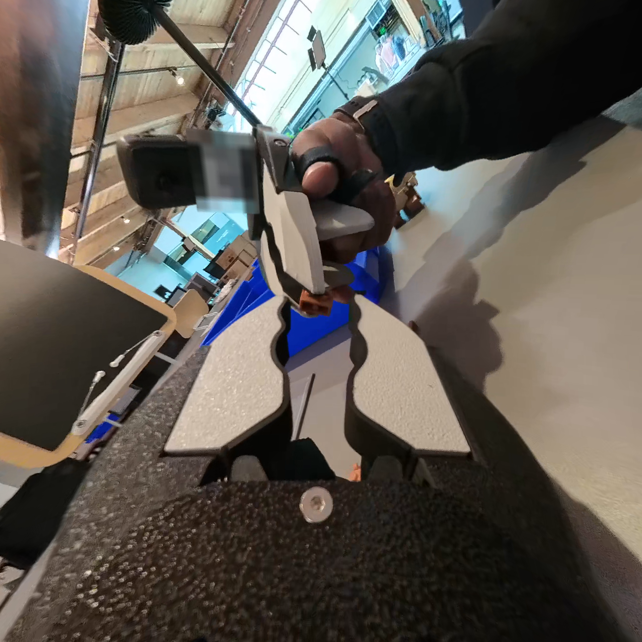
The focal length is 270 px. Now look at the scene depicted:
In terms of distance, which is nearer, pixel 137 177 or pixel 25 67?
pixel 137 177

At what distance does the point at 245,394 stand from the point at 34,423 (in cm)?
57.1

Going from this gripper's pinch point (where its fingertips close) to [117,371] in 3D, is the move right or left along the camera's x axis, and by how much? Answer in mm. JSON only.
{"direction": "left", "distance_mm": 379}

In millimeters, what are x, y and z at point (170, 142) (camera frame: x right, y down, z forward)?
(-99, -117, 177)

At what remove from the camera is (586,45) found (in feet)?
0.545

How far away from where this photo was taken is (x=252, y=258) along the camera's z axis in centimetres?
287.2

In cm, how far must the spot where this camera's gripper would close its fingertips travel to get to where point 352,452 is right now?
13.2

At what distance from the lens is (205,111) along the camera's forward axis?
4973mm

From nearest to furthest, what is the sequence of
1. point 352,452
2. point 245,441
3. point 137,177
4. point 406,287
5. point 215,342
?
1. point 245,441
2. point 215,342
3. point 137,177
4. point 352,452
5. point 406,287

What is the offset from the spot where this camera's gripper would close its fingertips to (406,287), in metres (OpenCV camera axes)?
(0.095, -0.027, 0.155)

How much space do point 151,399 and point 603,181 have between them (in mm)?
307

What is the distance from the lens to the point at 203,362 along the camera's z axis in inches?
3.36

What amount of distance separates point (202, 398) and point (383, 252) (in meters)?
0.369

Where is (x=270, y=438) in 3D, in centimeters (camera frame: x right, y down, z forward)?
(-1.3, 3.0, 7.0)

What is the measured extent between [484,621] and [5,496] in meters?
5.880

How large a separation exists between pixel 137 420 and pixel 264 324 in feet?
0.162

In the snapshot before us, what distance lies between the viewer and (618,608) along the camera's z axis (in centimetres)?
8.8

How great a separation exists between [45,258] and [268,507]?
0.747m

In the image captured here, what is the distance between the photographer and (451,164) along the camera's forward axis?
0.216 metres

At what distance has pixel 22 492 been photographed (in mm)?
1922

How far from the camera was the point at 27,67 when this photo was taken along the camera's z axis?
179.1 centimetres

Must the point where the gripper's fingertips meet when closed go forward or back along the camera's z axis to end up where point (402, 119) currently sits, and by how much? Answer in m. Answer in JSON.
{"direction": "forward", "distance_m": 0.046}

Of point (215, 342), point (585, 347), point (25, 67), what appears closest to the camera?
point (215, 342)

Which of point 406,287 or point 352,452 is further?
point 406,287

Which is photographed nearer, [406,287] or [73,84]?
[406,287]

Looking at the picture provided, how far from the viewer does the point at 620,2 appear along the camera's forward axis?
15.5cm

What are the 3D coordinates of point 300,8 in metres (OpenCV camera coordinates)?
(-0.347, -5.260, 4.539)
